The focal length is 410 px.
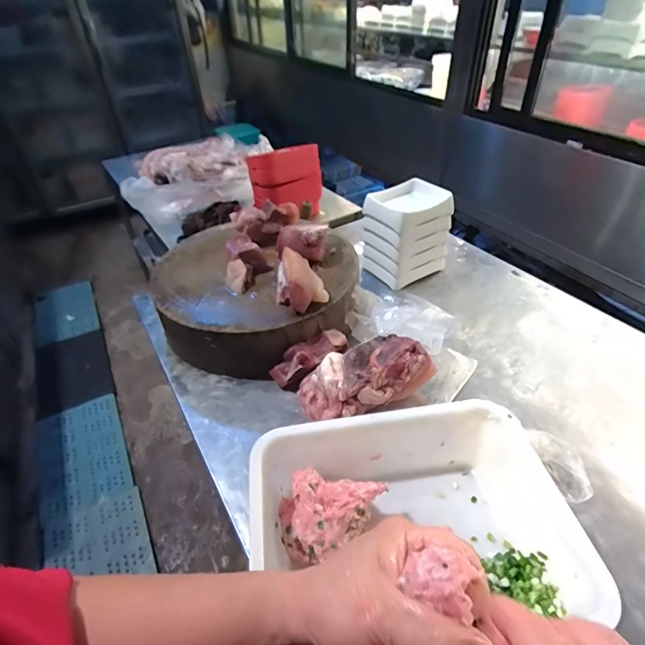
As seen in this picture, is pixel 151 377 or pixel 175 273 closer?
pixel 175 273

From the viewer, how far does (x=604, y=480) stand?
0.55m

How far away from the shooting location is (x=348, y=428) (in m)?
0.52

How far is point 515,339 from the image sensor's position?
0.77 m

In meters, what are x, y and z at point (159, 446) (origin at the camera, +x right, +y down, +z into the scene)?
(-0.599, 0.454, 1.509)

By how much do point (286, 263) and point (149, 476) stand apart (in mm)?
1085

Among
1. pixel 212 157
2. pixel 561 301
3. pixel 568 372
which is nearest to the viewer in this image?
pixel 568 372

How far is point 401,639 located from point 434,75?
8.192 feet

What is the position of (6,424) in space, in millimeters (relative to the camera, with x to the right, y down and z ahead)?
(-1172, 379, 1521)

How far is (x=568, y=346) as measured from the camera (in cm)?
75.1

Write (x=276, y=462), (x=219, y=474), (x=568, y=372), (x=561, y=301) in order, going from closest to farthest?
(x=276, y=462) < (x=219, y=474) < (x=568, y=372) < (x=561, y=301)

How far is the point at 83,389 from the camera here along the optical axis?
173.6 cm

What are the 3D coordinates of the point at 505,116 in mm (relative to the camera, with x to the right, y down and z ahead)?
(592, -668, 1329)

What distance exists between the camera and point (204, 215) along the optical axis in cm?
112.1

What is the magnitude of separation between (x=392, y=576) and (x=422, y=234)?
2.336 ft

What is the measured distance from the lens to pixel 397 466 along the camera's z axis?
0.56 meters

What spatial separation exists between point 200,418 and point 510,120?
1303mm

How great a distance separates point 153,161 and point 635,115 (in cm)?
161.4

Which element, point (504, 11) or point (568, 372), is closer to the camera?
point (568, 372)

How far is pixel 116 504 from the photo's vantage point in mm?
1352

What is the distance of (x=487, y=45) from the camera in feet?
4.31

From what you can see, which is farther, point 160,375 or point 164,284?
point 160,375

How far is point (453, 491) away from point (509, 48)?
1.36 metres
